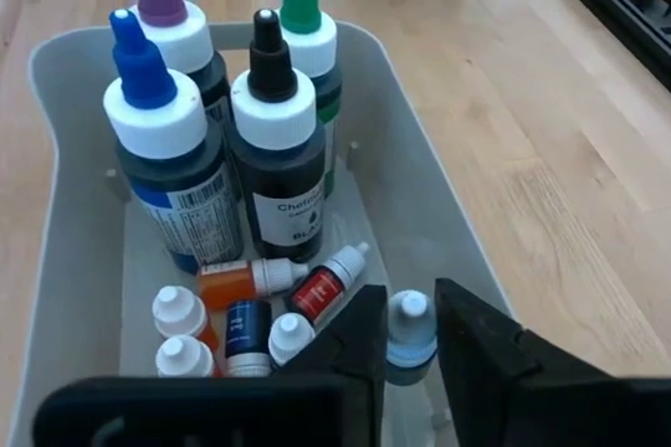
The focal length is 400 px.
How much is the width of the bottle at pixel x=168, y=148, in millimetres? Reply in plain English.
Answer:
Something like 32mm.
